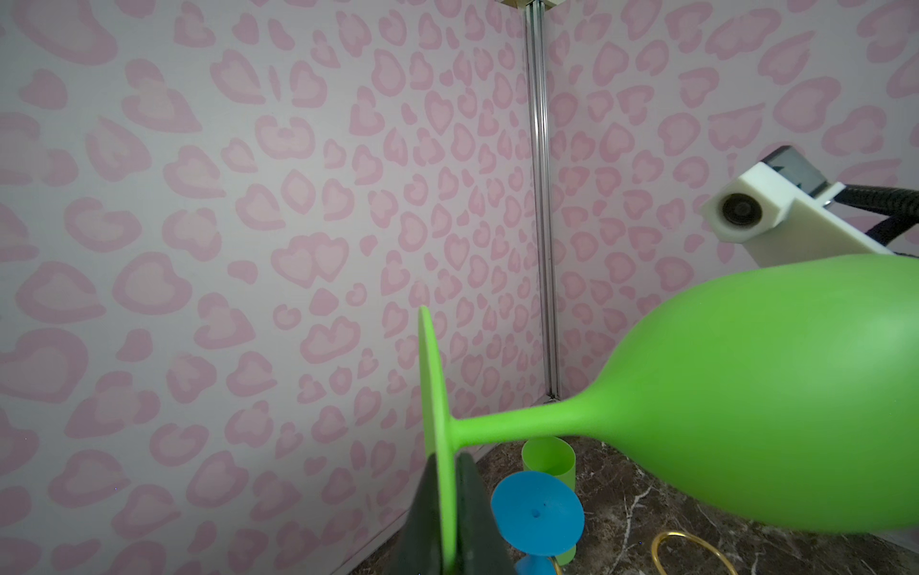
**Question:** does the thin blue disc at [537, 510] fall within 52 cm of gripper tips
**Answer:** Yep

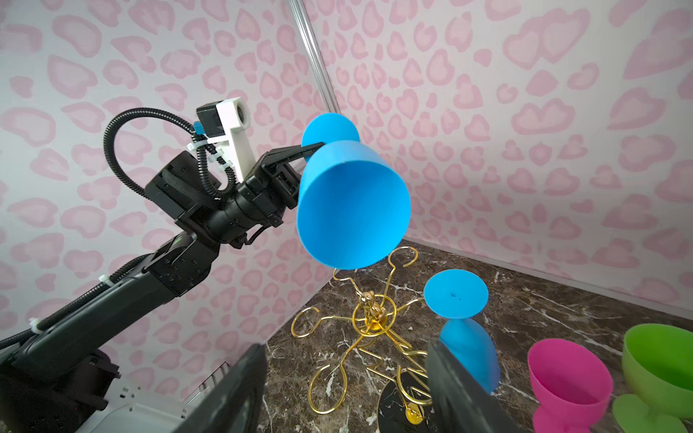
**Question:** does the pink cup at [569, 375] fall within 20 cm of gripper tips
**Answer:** Nope

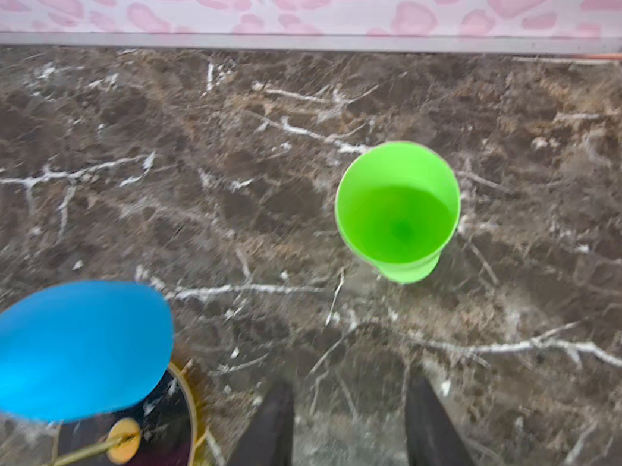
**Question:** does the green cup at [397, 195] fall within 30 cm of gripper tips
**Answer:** Yep

